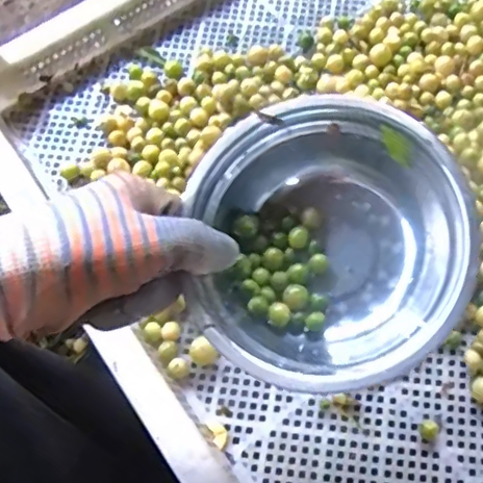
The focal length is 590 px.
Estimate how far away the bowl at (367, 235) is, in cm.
31.9
